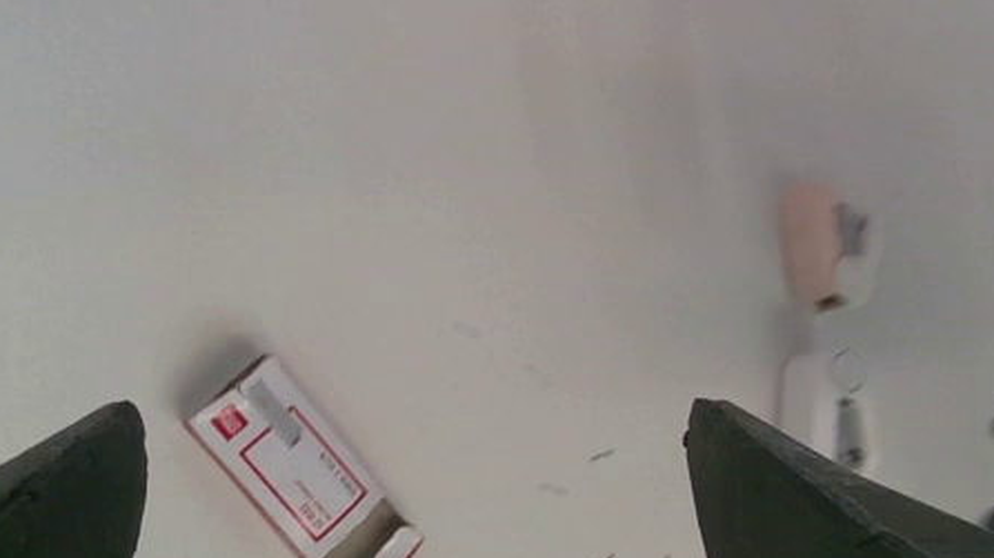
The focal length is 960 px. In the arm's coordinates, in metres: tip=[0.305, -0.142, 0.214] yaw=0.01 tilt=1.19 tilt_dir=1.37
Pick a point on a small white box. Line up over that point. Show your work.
Small white box: at (261, 425)
Going straight down, the gripper lands at: (140, 498)
Offset right in the image ≈ 0.038 m
Offset up in the image ≈ 0.027 m
Image right, in the arm's axes = (cos(yaw), sin(yaw)) = (cos(0.01), sin(0.01)) = (1.000, 0.010)
Image up, in the arm's axes = (-sin(yaw), cos(yaw)) = (-0.010, 1.000)
Move = offset right * image right + offset up * image up = 0.038 * (1.000, 0.010) + 0.027 * (-0.010, 1.000) = (0.038, 0.027) m
Target = tip + move = (0.305, -0.142) + (0.038, 0.027) = (0.343, -0.115) m
Distance to move = sqrt(0.038^2 + 0.027^2) = 0.047 m
Already lined up (within 0.02 m)? 0.047 >= 0.02, so no
